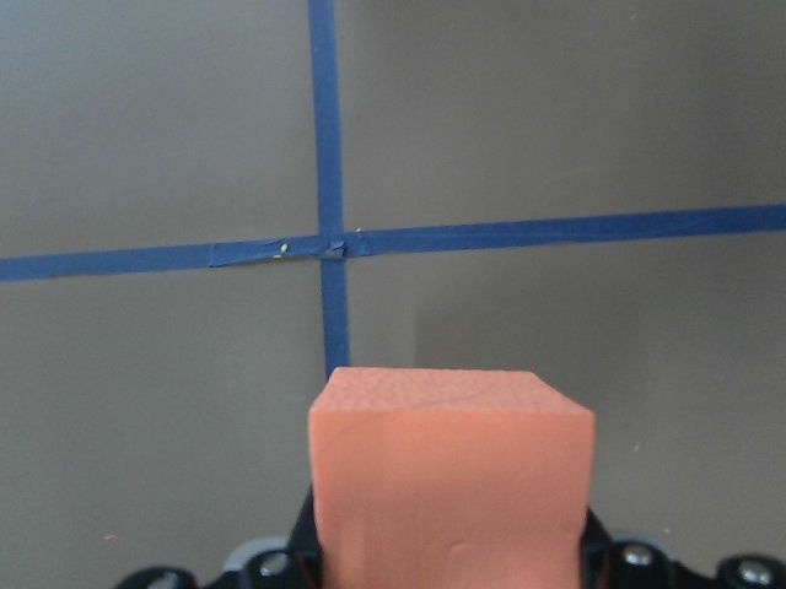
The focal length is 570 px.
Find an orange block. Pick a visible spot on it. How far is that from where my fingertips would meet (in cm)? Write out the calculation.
Where the fingertips would meet: at (438, 501), depth ≈ 16.0 cm
Orange block: at (451, 473), depth ≈ 11.4 cm
Ahead = object depth - fingertip depth = 11.4 - 16.0 = -4.6 cm
Right of the fingertips ≈ -0.1 cm
Down from the fingertips ≈ -2.2 cm
Straight-line distance = sqrt(ahead^2 + right^2 + down^2) = sqrt((-4.6)^2 + (-0.1)^2 + (-2.2)^2) = 5.1 cm
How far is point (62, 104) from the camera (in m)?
0.237
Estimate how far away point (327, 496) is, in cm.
11.5
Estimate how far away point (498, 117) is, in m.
0.219
